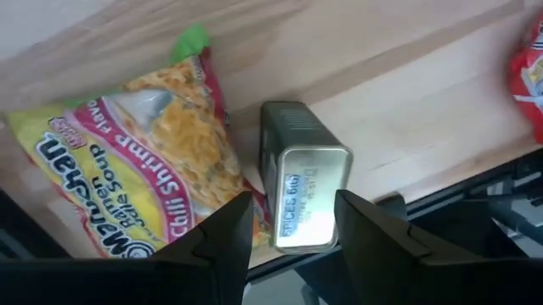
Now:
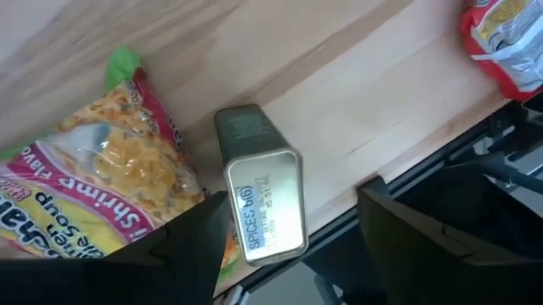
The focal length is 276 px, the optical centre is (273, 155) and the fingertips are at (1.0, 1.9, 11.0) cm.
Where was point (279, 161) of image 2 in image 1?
[331, 157]
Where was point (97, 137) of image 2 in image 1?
[159, 103]
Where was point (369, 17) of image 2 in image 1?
[427, 39]
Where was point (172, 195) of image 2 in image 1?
[214, 172]
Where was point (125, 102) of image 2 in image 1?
[190, 75]
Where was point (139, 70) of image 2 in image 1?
[206, 49]
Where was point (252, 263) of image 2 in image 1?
[280, 249]
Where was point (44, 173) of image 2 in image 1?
[105, 127]
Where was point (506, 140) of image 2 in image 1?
[532, 184]
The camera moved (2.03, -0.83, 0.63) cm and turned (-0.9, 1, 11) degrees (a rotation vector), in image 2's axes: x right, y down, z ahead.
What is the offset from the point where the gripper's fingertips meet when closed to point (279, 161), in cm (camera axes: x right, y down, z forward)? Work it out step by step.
In image 1: (331, 157)
Lens distortion: small
Corrected for the turn = (331, 157) rotated by (0.9, -1, -11) degrees = (325, 142)
Disparity in x = 325 - 279 = 46 px
Pixels from centre = 325 - 273 = 52 px
Depth = (focal length * move right - pixels from centre * move ahead) / disparity = (276 * 2.03 - 52 * 0.63) / 46 = (560.28 - 32.76) / 46 = 527.52 / 46 = 11.5 cm
Right of the camera = (x - centre x) * depth / focal length = (279 - 273) * 11.5 / 276 = 0.2 cm
Down from the camera = (y - centre y) * depth / focal length = (161 - 155) * 11.5 / 276 = 0.2 cm
Offset = (right, down, depth) - fingertips = (0.2, 0.2, 11.5) - (1.0, 1.9, 11.0) = (-0.8, -1.7, 0.5) cm
If I closed now, would that point be between the fingertips? maybe
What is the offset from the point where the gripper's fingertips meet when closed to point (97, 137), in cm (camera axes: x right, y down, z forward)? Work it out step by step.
In image 1: (159, 103)
Lens distortion: small
Corrected for the turn = (159, 103) rotated by (0.9, -1, -11) degrees = (145, 122)
Disparity in x = 145 - 97 = 48 px
Pixels from centre = 145 - 273 = -128 px
Depth = (focal length * move right - pixels from centre * move ahead) / disparity = (276 * 2.03 - (-128) * 0.63) / 48 = (560.28 - (-80.64)) / 48 = 640.92 / 48 = 13.4 cm
Right of the camera = (x - centre x) * depth / focal length = (97 - 273) * 13.4 / 276 = -8.5 cm
Down from the camera = (y - centre y) * depth / focal length = (137 - 155) * 13.4 / 276 = -0.9 cm
Offset = (right, down, depth) - fingertips = (-8.5, -0.9, 13.4) - (1.0, 1.9, 11.0) = (-9.5, -2.8, 2.4) cm
If I closed now, would that point be between the fingertips? no
